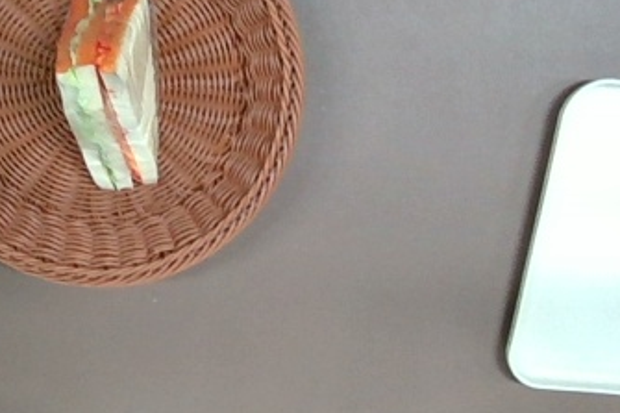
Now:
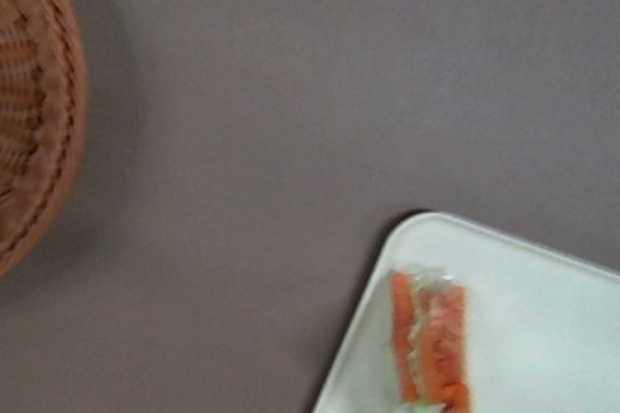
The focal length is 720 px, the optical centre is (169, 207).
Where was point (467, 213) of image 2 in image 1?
out of view
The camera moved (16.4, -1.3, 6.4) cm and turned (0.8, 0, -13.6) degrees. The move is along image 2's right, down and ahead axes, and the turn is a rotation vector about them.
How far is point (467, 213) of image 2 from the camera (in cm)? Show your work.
Same point in image 1: out of view, so can't triangulate
Depth by eye ≈ 50.0 cm
